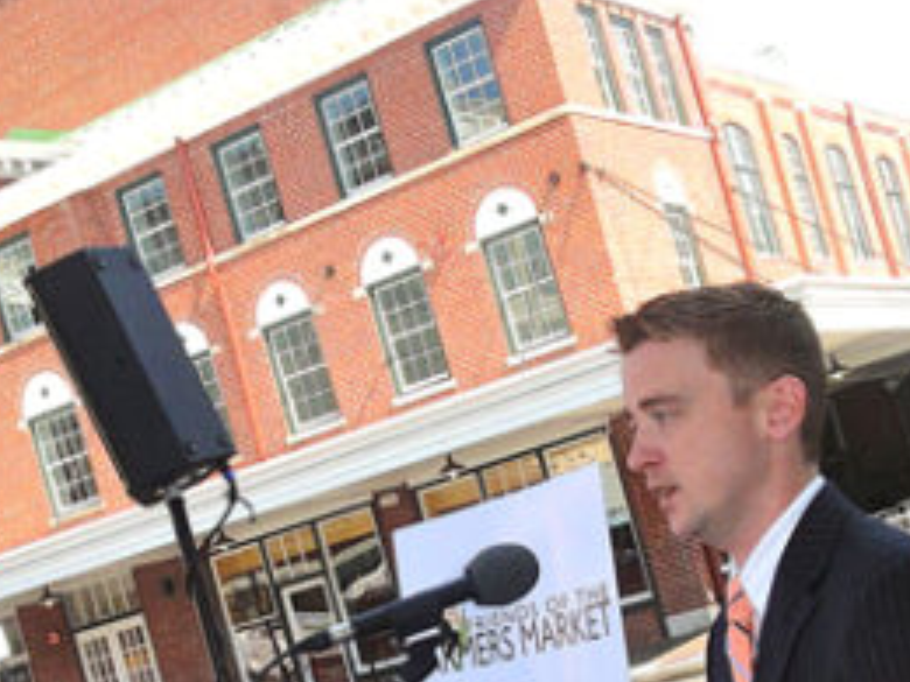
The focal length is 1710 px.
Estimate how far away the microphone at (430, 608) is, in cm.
214.8
